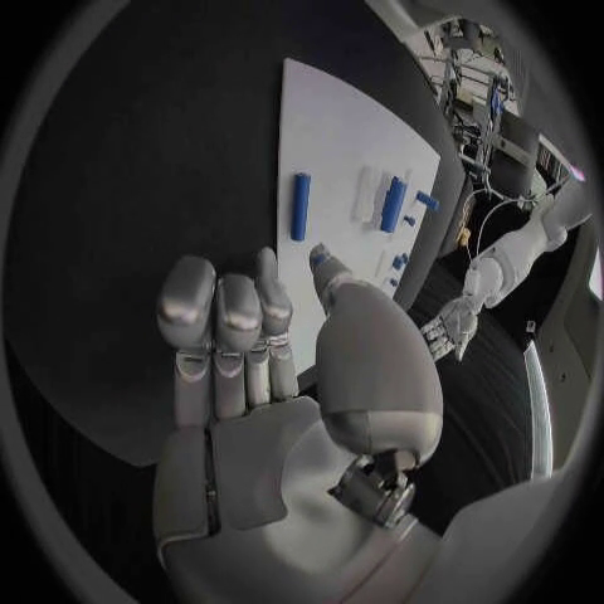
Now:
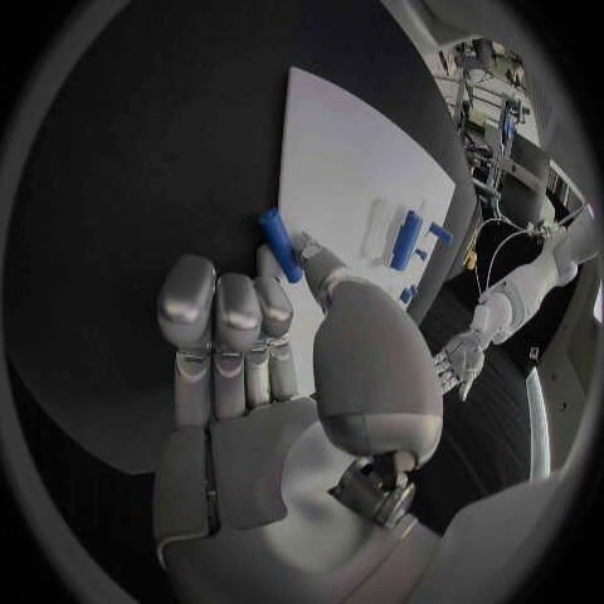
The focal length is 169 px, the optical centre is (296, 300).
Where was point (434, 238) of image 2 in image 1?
[423, 207]
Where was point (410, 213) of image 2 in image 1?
[395, 178]
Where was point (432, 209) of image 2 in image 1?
[418, 178]
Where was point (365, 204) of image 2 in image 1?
[354, 172]
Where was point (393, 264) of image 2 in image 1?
[382, 227]
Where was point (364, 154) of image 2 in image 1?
[351, 128]
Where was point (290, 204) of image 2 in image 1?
[290, 171]
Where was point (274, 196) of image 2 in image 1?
[277, 165]
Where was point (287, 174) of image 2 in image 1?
[287, 146]
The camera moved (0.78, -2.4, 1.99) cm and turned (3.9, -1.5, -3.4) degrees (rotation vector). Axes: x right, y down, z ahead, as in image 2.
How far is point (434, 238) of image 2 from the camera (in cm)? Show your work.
In image 1: (423, 207)
Lens distortion: too large to triangulate
Estimated depth: about 28.3 cm
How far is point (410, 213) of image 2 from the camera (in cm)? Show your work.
In image 1: (395, 178)
Lens distortion: too large to triangulate
Estimated depth: about 16.1 cm
